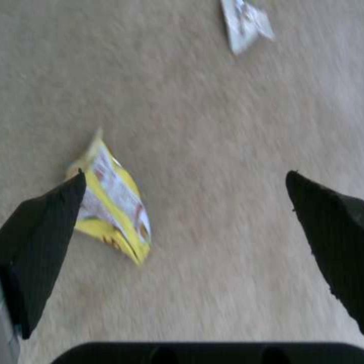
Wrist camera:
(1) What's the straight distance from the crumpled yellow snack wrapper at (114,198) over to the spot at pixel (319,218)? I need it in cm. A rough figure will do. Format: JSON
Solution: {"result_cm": 17}
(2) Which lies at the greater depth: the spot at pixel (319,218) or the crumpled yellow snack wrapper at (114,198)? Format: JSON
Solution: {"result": "crumpled yellow snack wrapper at (114,198)"}
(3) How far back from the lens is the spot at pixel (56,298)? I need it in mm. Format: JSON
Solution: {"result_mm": 211}
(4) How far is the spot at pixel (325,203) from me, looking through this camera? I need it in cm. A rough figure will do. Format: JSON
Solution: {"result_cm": 10}
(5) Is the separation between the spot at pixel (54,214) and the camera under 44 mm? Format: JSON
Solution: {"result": false}
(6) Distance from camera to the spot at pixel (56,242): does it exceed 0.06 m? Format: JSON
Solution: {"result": true}
